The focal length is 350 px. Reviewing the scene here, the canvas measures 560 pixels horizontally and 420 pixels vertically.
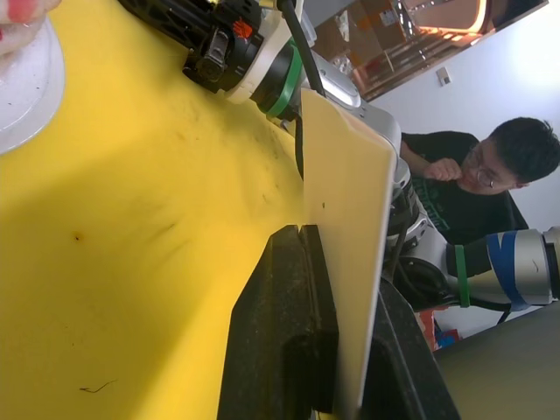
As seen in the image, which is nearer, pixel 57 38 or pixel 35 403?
pixel 35 403

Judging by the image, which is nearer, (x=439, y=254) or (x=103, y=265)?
(x=103, y=265)

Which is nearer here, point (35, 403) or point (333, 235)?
point (333, 235)

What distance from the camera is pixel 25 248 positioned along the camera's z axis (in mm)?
114

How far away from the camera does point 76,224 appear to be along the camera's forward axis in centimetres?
13.2

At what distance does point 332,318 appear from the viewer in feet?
0.200

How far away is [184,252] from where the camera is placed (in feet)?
0.576

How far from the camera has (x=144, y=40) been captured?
222mm

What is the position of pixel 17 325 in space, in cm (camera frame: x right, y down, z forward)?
(-8.0, 3.5, 10.4)

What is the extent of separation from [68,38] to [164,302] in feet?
0.450

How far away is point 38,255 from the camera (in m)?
0.116

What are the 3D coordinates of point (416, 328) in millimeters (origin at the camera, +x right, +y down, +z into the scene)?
(25, 22, 64)

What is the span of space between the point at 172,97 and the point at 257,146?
0.307ft

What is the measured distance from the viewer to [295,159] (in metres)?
0.364

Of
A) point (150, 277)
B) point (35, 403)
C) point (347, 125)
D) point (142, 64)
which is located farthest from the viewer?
point (142, 64)

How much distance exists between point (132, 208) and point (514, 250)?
0.302 meters

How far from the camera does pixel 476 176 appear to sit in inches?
39.13

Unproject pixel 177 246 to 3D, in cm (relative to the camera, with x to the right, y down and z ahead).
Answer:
(-5.2, 1.8, 17.3)

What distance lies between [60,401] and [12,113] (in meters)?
0.098

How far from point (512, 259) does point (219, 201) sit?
25.1 centimetres

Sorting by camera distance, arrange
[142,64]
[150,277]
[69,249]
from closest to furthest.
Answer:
[69,249] < [150,277] < [142,64]

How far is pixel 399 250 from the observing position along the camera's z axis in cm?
32.4
